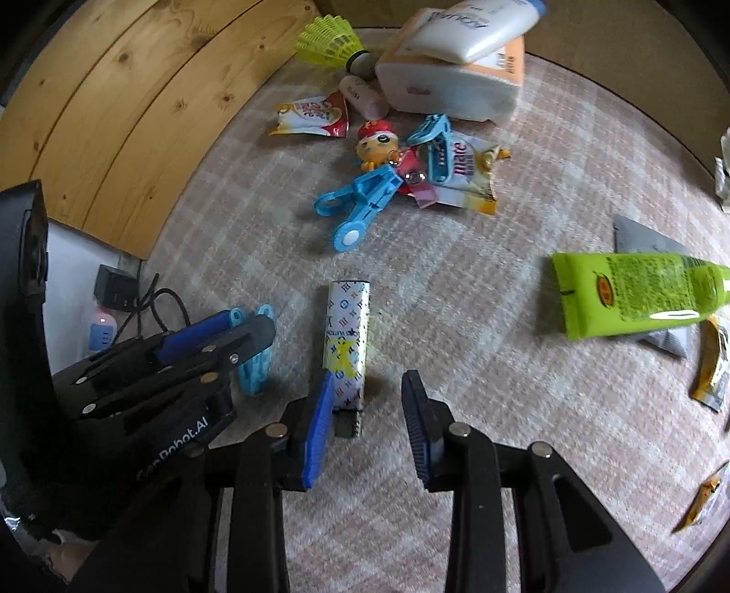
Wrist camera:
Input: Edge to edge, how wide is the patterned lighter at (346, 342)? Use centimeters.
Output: 2.1 cm.
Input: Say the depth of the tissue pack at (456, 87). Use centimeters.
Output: 11.4 cm.
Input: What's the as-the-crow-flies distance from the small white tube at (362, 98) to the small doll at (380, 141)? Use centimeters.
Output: 5.3 cm.
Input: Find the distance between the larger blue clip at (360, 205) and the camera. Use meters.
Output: 0.137 m.
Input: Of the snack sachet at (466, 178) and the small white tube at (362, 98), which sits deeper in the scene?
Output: The small white tube.
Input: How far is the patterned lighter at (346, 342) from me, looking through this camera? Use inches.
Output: 5.5 in.
